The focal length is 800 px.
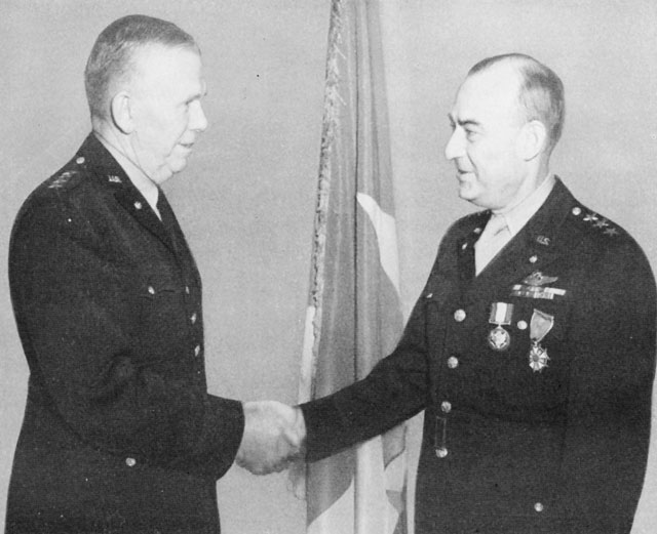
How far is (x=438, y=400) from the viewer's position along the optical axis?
197cm

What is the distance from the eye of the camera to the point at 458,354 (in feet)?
6.30

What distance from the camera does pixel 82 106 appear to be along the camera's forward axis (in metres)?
2.17

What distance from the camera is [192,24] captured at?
2242 millimetres

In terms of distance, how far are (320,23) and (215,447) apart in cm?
122

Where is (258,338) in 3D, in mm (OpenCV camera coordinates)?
(-199, 203, 2270)

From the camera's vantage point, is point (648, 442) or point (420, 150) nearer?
point (648, 442)

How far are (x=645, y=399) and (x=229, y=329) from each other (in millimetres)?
1094

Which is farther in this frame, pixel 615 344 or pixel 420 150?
pixel 420 150

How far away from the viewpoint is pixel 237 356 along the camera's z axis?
2242mm

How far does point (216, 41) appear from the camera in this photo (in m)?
2.26

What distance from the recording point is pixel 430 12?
7.24 feet

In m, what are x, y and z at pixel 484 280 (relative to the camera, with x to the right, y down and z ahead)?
(0.37, 0.03, 1.93)

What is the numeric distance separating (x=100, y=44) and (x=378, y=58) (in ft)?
2.54

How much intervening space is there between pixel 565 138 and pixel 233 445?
1135mm

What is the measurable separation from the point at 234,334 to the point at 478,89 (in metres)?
0.93

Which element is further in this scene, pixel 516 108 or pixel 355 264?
pixel 355 264

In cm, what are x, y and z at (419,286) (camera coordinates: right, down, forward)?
(25, 5, 224)

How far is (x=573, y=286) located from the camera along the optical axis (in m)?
1.82

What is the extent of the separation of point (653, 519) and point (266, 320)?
1123mm

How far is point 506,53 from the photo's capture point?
204 centimetres
